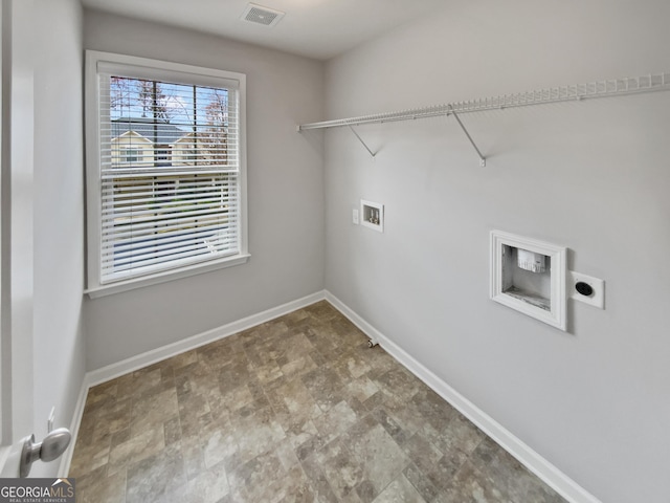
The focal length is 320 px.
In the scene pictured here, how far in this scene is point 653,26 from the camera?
1.13m

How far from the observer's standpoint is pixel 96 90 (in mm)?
2035

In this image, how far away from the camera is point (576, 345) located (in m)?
1.43

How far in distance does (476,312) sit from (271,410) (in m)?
1.42

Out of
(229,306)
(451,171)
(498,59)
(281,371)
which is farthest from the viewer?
(229,306)

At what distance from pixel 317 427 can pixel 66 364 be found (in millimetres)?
1402

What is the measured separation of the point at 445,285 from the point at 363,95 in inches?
64.9

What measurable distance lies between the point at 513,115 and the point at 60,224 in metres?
2.28

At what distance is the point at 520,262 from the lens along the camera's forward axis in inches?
63.9

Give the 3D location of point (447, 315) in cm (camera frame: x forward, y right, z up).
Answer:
(206, 74, -42)

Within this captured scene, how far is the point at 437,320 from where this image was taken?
2146 mm

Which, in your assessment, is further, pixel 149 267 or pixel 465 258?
pixel 149 267

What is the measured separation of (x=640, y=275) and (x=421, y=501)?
1.37 meters

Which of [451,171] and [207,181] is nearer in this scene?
[451,171]

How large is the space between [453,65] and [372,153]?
86cm

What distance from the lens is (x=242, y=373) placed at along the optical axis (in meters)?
2.35

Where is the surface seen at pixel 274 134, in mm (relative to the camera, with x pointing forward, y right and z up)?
(2838, -542, 1052)

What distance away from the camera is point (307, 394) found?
215 centimetres

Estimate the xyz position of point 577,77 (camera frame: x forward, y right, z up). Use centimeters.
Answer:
(133, 102, 74)

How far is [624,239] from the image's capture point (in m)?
1.25

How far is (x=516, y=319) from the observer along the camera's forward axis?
167 cm

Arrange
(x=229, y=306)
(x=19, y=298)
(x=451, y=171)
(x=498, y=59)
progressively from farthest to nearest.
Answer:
1. (x=229, y=306)
2. (x=451, y=171)
3. (x=498, y=59)
4. (x=19, y=298)
